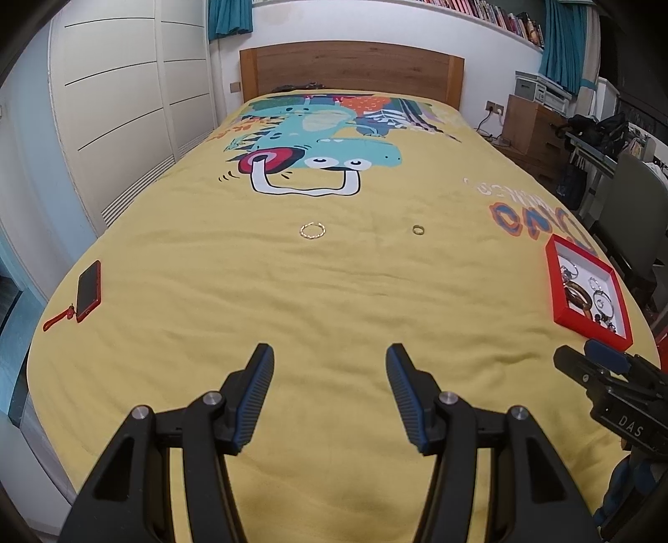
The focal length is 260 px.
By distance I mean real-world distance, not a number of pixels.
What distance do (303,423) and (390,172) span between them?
0.538 metres

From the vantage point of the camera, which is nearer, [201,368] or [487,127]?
[201,368]

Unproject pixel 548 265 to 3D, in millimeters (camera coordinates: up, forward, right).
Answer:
(29, 346, 403)

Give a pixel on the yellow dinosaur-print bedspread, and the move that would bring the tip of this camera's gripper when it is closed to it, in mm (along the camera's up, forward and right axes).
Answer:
(334, 300), offset (11, 181, 5)

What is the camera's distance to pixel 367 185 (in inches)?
19.60

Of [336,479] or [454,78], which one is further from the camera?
[454,78]

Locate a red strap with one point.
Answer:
[60,319]

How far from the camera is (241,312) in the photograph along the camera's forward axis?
11.89 inches

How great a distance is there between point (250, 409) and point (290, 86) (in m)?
1.864

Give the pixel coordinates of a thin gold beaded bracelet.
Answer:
(312, 231)

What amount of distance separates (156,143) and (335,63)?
121.6cm

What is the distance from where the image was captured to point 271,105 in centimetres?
116.3

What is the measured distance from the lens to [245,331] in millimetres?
284

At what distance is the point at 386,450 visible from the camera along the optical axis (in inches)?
7.65

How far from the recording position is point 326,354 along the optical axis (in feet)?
0.874

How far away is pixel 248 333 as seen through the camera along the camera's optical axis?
283 mm

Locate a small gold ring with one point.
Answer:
(418, 229)

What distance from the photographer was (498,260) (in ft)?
1.153

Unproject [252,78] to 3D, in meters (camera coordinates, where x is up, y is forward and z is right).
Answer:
(1.411, 1.308, -0.541)

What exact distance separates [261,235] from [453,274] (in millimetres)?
297

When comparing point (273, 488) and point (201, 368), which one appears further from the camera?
point (201, 368)
